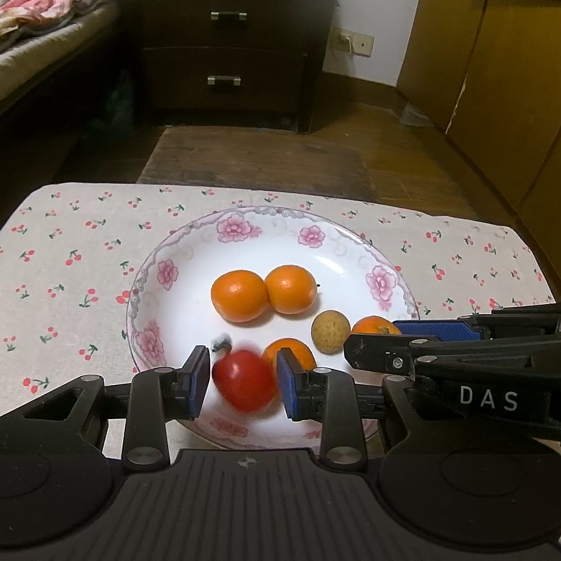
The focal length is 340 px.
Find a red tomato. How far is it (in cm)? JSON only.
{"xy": [243, 378], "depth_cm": 14.4}
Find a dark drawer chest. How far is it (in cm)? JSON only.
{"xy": [228, 44], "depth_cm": 75.8}
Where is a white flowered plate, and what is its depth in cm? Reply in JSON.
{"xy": [170, 314], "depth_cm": 21.4}
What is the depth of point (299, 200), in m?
0.315
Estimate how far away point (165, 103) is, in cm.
88.3
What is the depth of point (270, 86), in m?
0.862
